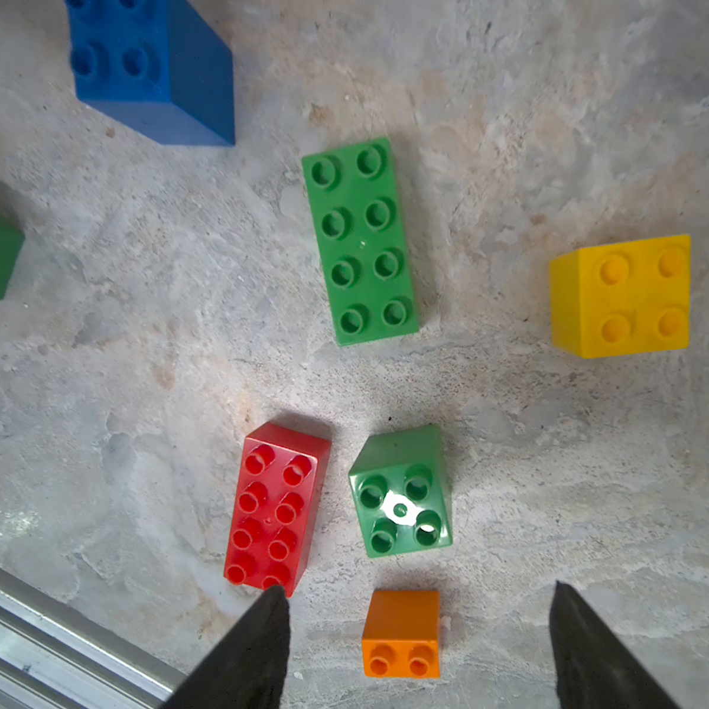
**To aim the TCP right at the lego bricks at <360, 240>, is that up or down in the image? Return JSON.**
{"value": "up"}

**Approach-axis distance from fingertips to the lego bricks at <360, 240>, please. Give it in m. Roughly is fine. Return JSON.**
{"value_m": 0.09}

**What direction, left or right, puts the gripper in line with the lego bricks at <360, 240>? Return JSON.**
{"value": "left"}

